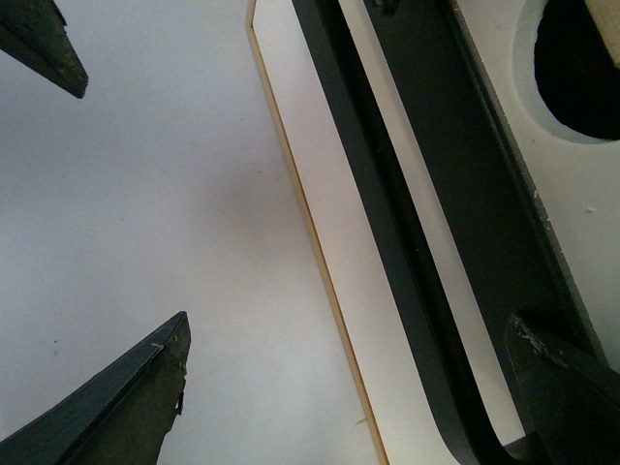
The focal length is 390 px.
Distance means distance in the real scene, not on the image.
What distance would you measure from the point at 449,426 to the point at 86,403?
74 mm

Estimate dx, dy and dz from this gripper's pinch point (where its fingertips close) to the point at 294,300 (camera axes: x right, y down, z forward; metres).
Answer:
(-0.017, 0.018, 0.143)

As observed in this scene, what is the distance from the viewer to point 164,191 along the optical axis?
0.239 meters

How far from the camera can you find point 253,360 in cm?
22.8

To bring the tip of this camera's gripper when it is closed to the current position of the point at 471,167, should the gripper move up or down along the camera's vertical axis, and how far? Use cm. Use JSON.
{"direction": "up", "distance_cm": 4.1}

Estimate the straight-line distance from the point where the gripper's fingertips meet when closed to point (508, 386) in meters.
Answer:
0.048

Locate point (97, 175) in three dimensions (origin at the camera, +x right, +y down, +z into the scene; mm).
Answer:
(-128, -37, 231)

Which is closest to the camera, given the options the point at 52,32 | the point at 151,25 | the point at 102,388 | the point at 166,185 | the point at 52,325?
the point at 102,388

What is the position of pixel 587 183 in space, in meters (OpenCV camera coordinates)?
(0.059, -0.012, 0.082)

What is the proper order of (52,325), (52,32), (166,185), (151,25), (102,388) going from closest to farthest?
(102,388) → (52,32) → (52,325) → (166,185) → (151,25)

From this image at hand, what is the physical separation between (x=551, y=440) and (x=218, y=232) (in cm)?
19.8

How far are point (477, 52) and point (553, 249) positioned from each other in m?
0.053

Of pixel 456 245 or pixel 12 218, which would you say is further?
pixel 12 218

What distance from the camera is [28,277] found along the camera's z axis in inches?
8.19

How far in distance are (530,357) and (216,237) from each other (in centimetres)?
18.8

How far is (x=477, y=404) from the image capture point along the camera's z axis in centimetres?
8.3

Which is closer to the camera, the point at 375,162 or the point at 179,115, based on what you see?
the point at 375,162

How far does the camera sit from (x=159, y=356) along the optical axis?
81 mm

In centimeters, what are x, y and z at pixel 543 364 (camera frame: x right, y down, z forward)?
(5.3, 2.9, 8.7)

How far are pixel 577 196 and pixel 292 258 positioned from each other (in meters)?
0.181

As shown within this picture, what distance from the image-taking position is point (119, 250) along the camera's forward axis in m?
0.224

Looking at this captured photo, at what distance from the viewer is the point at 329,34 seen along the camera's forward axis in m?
0.098

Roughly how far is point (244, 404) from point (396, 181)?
0.588ft

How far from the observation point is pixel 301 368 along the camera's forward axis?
0.234 meters

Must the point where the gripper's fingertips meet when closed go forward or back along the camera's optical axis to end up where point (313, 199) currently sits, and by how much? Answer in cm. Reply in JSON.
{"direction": "forward", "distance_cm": 13.6}

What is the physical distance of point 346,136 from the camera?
0.331 feet

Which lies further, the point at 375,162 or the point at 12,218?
the point at 12,218
